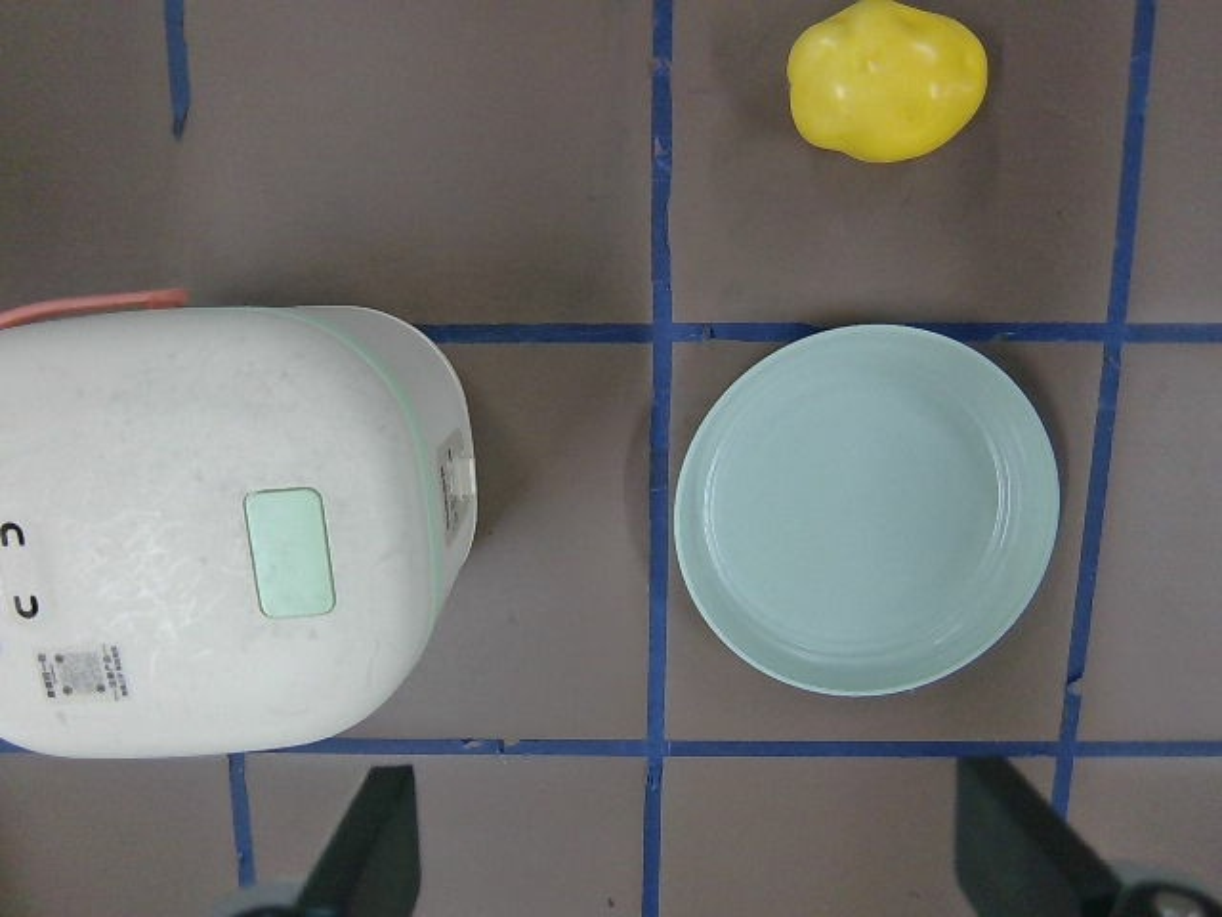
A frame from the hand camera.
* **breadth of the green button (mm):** 25
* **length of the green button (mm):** 45
